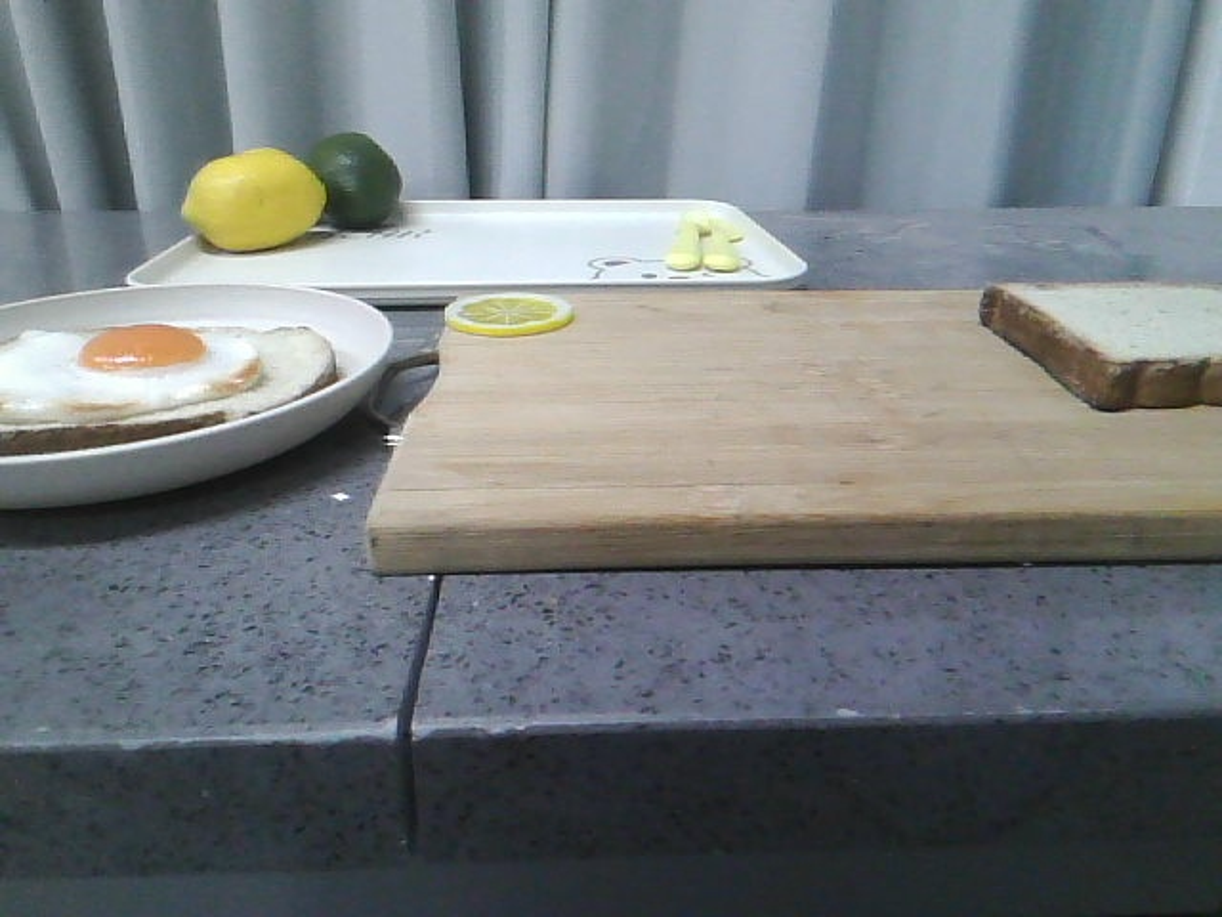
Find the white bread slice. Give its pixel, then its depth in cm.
(1116, 363), 32.1 cm
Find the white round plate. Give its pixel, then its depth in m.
(168, 461), 0.276 m
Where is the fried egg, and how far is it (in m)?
(126, 363), 0.333 m
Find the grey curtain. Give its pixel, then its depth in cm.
(107, 106), 85.3 cm
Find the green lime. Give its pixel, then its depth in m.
(365, 182), 0.657 m
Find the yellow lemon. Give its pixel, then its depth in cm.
(247, 199), 58.9 cm
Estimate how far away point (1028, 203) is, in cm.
90.4
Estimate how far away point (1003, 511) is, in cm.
25.9
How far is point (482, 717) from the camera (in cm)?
20.6
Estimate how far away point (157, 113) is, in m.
0.771
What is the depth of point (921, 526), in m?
0.259
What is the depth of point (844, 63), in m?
0.803
